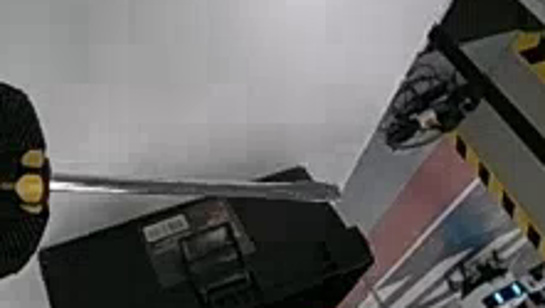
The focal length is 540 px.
closer one (the spot at pixel (168, 1), the spot at pixel (491, 178))	The spot at pixel (168, 1).
the spot at pixel (536, 52) observed depth	8.1 ft.
the spot at pixel (496, 225) camera distance	19.6 ft.
depth at the spot at pixel (398, 277)	18.9 ft.
additional distance the spot at pixel (543, 247) beyond the spot at pixel (124, 279)	6.7 ft.
real distance the spot at pixel (543, 247) to the spot at pixel (124, 279)	8.2 ft.
